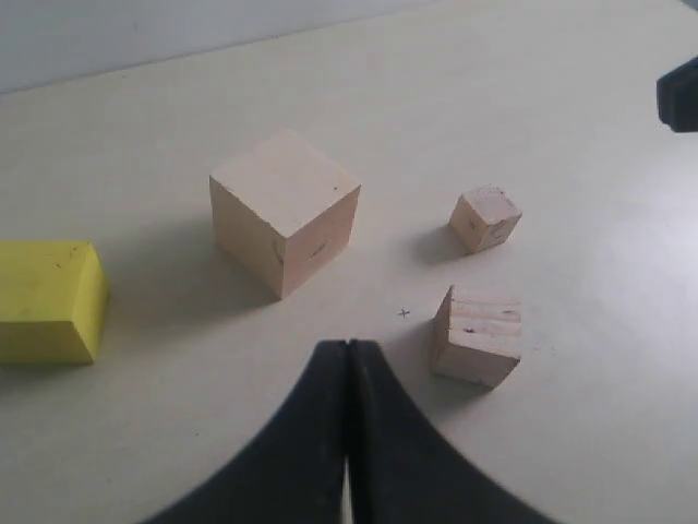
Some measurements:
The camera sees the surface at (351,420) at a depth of 10 centimeters.
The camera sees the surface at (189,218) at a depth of 45 centimeters.
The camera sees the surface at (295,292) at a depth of 42 centimeters.
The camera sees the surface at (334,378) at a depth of 10 centimeters.
